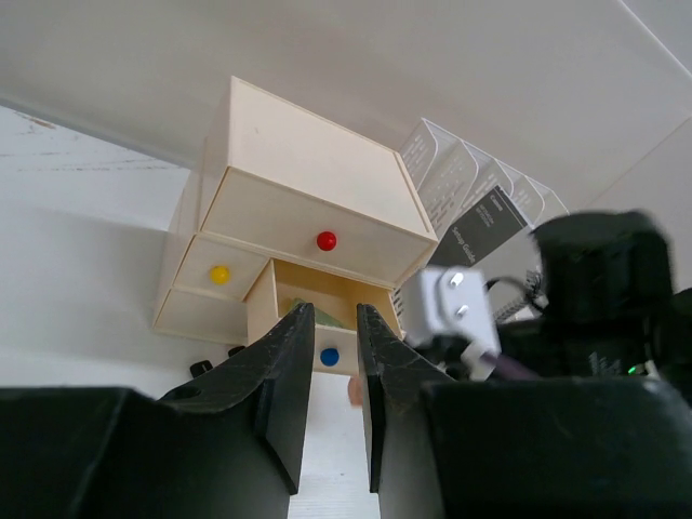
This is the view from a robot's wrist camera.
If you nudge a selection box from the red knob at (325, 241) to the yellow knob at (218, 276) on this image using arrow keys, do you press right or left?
left
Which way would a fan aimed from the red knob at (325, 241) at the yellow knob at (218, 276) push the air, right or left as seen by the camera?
left
